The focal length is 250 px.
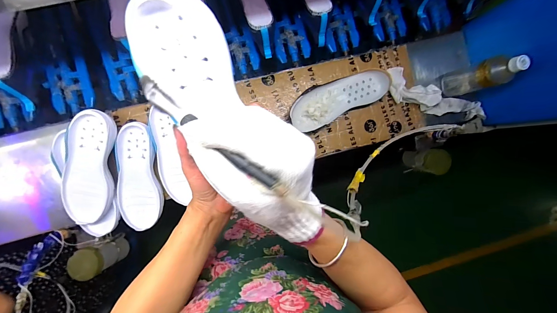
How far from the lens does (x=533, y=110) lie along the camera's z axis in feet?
1.964

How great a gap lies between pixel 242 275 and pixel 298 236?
0.348 feet

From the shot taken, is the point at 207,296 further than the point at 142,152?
No

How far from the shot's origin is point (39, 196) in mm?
597

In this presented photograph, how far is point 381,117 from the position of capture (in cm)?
66.0

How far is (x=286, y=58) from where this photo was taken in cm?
66.6

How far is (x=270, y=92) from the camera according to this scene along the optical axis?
0.624 m

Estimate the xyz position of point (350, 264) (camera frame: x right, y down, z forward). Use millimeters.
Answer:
(81, 123, 280)

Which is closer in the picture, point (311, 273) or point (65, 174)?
point (311, 273)

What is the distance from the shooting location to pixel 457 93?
0.657 m

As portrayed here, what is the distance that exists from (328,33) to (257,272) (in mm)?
628

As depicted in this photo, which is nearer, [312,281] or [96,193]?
[312,281]

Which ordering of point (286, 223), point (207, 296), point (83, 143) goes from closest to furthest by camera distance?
point (286, 223) < point (207, 296) < point (83, 143)

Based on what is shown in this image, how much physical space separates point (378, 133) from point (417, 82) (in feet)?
0.592

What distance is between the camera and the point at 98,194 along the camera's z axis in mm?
540

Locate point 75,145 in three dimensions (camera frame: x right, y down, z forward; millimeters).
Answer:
(-423, -23, 514)

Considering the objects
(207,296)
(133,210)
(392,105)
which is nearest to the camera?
(207,296)

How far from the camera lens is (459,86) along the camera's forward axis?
67.6 cm

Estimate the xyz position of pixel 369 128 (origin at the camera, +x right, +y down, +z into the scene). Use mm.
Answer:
(240, -75, 654)

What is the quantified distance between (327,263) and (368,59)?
0.559m

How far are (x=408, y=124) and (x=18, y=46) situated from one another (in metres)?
0.944

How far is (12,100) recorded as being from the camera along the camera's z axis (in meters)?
0.590

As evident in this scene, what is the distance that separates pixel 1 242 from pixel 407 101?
106.3 cm
